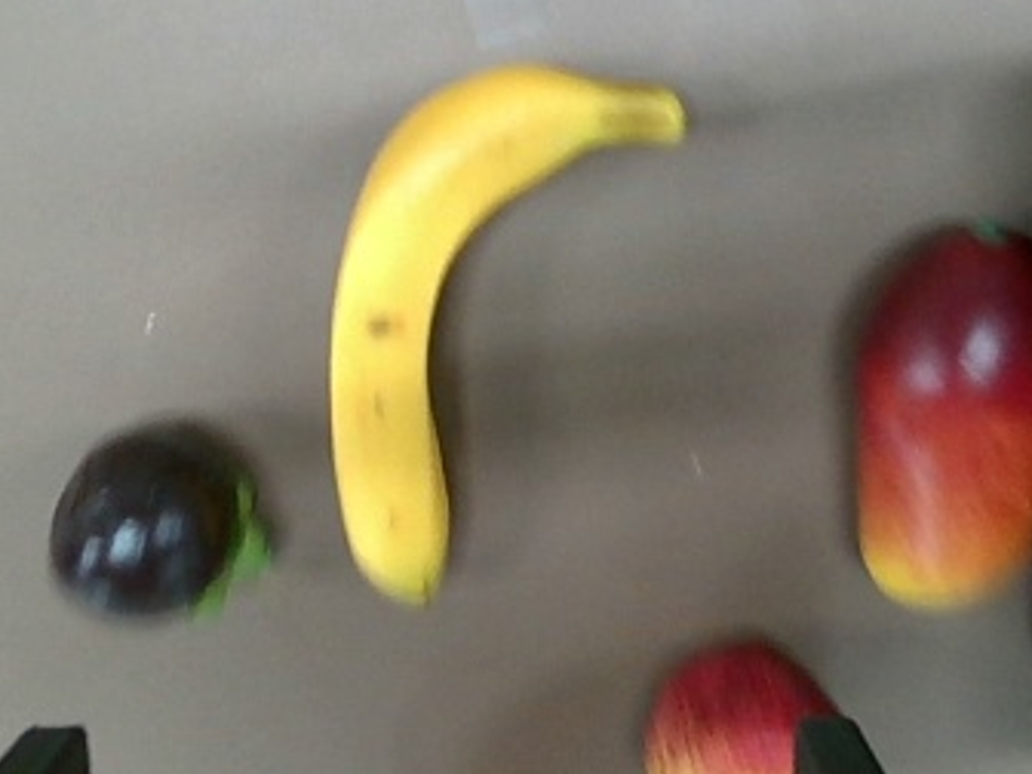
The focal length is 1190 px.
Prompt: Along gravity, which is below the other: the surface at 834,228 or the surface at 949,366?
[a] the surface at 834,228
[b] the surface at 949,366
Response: a

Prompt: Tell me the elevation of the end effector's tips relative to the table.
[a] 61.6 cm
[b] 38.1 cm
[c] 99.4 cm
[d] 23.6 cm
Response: d

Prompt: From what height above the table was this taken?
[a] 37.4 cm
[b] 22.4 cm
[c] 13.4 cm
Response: a

